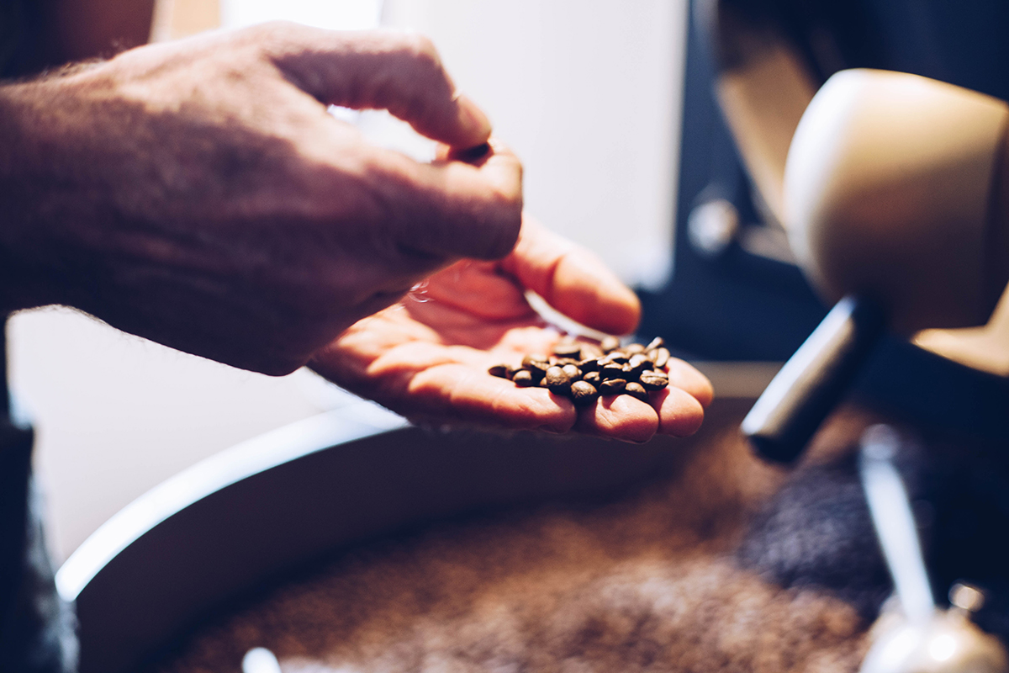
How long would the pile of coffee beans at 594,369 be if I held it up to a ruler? about 60 millimetres
